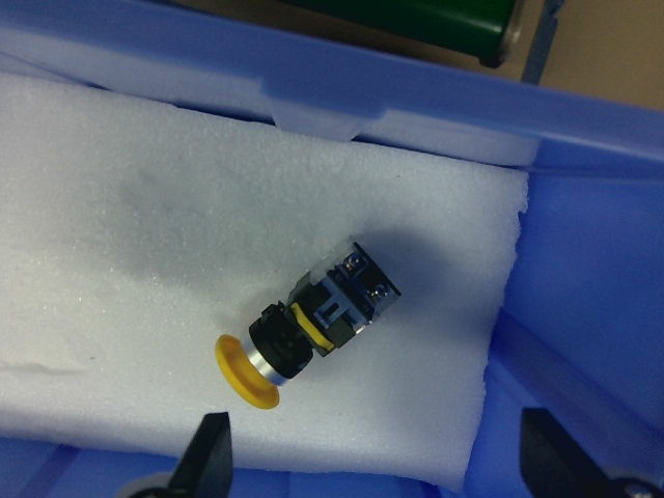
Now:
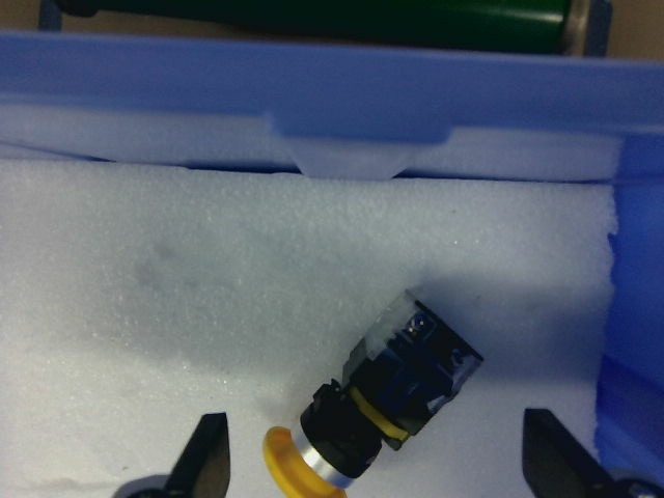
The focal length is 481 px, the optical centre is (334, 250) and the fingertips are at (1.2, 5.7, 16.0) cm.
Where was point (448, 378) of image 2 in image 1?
[371, 306]
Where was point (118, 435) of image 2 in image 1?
[89, 329]
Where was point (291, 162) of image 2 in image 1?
[267, 114]
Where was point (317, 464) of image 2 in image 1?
[259, 363]
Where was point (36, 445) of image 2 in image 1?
[14, 331]
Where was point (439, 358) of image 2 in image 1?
[367, 290]
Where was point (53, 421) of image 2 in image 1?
[31, 312]
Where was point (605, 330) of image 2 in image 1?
[505, 289]
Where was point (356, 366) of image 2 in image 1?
[300, 289]
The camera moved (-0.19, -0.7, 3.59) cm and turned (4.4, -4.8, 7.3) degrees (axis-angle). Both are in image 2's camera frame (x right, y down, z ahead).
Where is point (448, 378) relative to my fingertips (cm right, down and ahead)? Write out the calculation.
Same point in image 1: (371, 306)
Lens distortion: small
With the camera's turn undone = (371, 306) rotated by (-4.4, 4.8, -7.3) degrees = (422, 337)
Shift in y = 337 − 378 = -41 px
Pixels from centre = 337 − 250 = 87 px
Depth = (focal length × move down − pixels from centre × move ahead) ÷ shift = (481 × (-0.7) − 87 × 3.59) ÷ (-41) = (-336.7 − 312.33) ÷ (-41) = -649.03 ÷ (-41) = 15.8 cm
Right of the camera = (x − centre x) × depth ÷ focal length = (448 − 334) × 15.8 ÷ 481 = 3.7 cm
Down from the camera = (y − centre y) × depth ÷ focal length = (378 − 250) × 15.8 ÷ 481 = 4.2 cm
Offset = (right, down, depth) − fingertips = (3.7, 4.2, 15.8) − (1.2, 5.7, 16.0) = (2.5, -1.5, -0.2) cm
Is that point where the fingertips would close? maybe
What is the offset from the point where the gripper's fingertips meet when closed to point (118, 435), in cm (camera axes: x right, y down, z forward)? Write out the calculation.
Same point in image 1: (89, 329)
Lens distortion: small
With the camera's turn undone = (89, 329) rotated by (-4.4, 4.8, -7.3) degrees = (148, 391)
Shift in y = 391 − 435 = -44 px
Pixels from centre = 391 − 250 = 141 px
Depth = (focal length × move down − pixels from centre × move ahead) ÷ shift = (481 × (-0.7) − 141 × 3.59) ÷ (-44) = (-336.7 − 506.19) ÷ (-44) = -842.89 ÷ (-44) = 19.2 cm
Right of the camera = (x − centre x) × depth ÷ focal length = (118 − 334) × 19.2 ÷ 481 = -8.6 cm
Down from the camera = (y − centre y) × depth ÷ focal length = (435 − 250) × 19.2 ÷ 481 = 7.4 cm
Offset = (right, down, depth) − fingertips = (-8.6, 7.4, 19.2) − (1.2, 5.7, 16.0) = (-9.8, 1.7, 3.2) cm
Is that point where the fingertips would close? no
